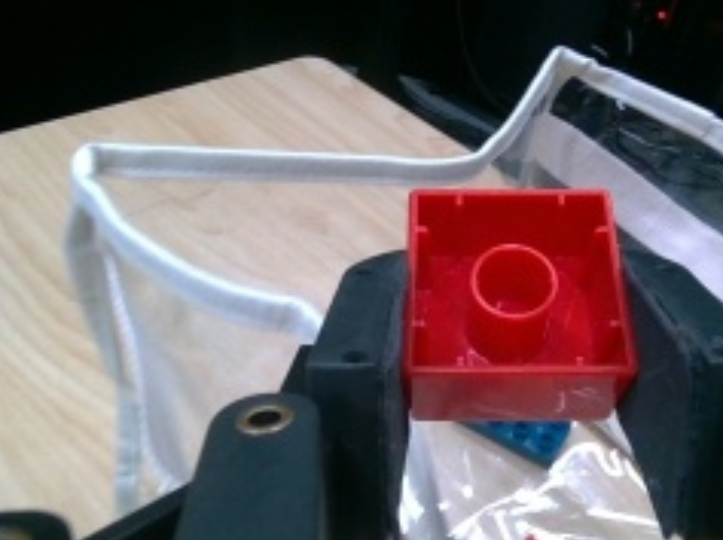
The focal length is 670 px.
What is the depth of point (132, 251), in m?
0.174
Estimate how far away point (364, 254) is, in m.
0.491
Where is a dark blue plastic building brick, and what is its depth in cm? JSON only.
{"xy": [532, 437], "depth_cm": 37.8}
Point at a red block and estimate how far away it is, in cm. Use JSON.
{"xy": [517, 331], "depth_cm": 9.5}
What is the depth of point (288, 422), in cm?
6.7
